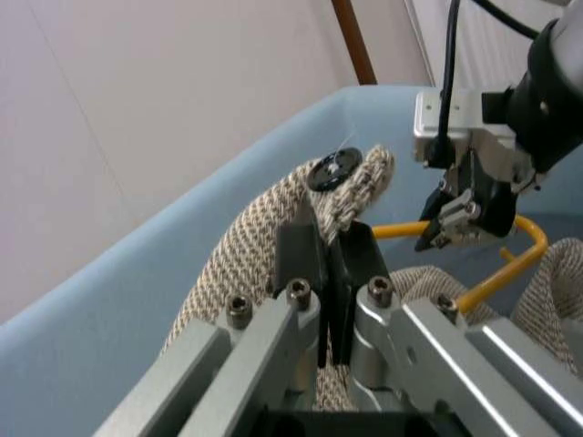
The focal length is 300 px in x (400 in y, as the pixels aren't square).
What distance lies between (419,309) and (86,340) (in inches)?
26.24

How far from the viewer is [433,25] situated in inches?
41.26

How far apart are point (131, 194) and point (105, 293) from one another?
217 millimetres

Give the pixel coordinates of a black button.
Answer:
[335,169]

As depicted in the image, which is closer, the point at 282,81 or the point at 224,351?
the point at 224,351

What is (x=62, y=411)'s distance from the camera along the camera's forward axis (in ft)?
1.790

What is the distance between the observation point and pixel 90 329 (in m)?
0.570

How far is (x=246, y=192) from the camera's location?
0.705 metres

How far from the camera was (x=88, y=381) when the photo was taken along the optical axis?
0.565 meters

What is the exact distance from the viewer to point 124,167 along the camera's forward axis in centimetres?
72.3

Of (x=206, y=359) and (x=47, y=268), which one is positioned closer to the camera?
(x=206, y=359)

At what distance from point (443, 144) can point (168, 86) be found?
0.717 m

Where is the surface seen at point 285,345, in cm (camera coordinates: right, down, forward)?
(-0.1, 2.5, 7.9)

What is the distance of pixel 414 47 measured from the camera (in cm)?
113.5

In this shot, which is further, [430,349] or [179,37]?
[179,37]

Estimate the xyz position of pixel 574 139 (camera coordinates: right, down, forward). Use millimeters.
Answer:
(194, -40, 198)

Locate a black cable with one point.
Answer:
[451, 45]

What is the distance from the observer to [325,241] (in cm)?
11.9

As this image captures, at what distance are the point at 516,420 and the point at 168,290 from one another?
0.652 m
